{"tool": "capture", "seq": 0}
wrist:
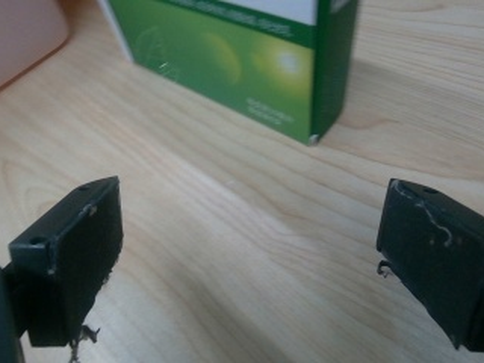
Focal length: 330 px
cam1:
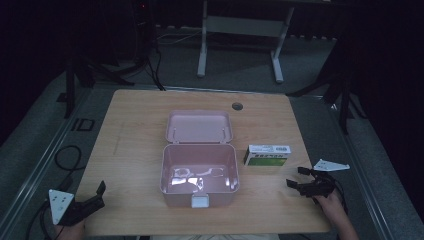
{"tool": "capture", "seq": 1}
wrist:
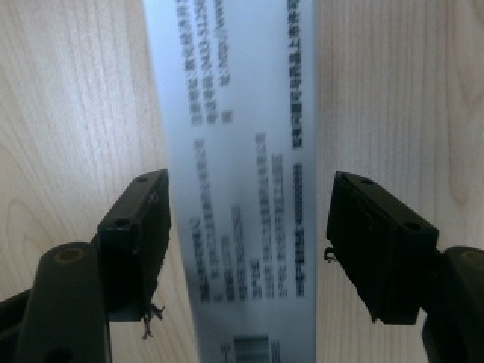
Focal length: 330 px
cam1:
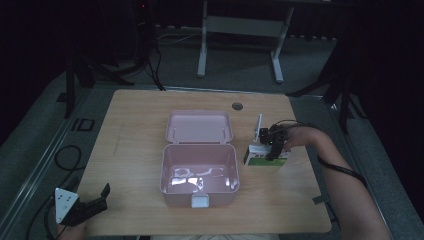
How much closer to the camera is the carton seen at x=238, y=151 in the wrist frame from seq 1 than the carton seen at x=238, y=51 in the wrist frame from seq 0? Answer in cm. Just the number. 7
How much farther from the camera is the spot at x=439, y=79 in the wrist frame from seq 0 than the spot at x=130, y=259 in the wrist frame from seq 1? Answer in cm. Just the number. 10
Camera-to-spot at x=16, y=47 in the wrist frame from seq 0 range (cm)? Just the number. 21
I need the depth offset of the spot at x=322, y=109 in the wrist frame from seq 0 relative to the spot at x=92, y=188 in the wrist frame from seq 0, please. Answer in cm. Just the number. 5
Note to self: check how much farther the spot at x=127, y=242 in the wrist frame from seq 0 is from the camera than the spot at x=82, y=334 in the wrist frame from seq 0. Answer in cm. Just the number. 2
